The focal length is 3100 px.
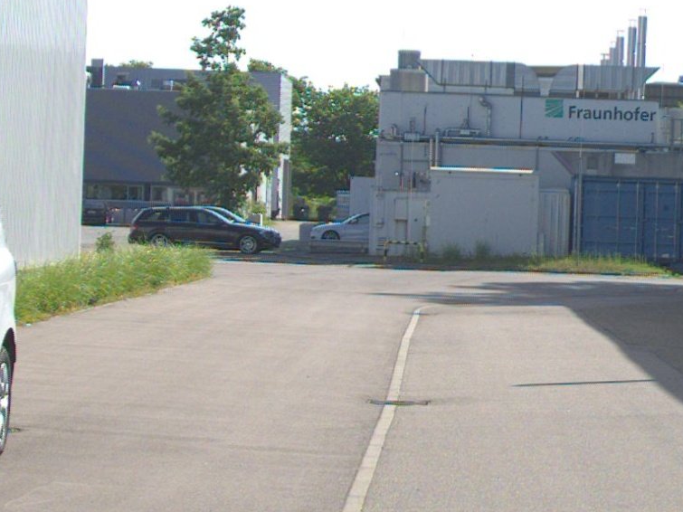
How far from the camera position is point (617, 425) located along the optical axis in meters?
21.8

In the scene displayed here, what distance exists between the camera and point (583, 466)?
18358 millimetres

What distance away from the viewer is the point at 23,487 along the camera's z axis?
629 inches

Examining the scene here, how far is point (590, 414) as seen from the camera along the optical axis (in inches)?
924

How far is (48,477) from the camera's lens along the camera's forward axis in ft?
54.5

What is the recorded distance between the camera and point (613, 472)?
18.0 metres

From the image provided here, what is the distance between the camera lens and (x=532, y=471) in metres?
18.2

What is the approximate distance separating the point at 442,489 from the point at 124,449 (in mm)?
2494

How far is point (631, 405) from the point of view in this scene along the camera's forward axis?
80.2 ft

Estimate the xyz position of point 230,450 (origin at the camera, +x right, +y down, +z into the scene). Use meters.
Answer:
(-0.69, 1.19, 19.19)

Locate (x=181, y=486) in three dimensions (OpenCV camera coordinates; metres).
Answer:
(-0.84, 1.20, 16.40)

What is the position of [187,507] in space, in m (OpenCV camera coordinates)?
(-0.76, 1.23, 15.32)

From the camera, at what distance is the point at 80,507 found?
49.3ft
